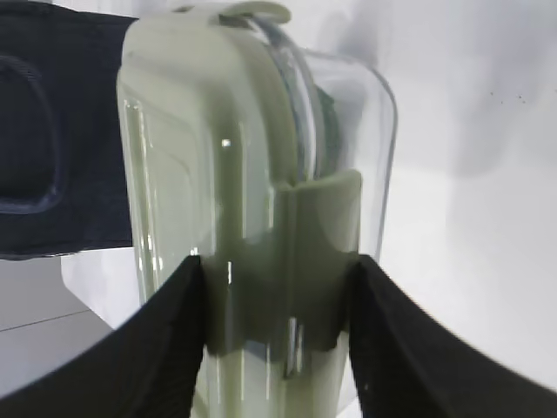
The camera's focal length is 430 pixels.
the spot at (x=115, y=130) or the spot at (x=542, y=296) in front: the spot at (x=542, y=296)
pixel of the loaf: not in view
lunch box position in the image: (x=253, y=192)
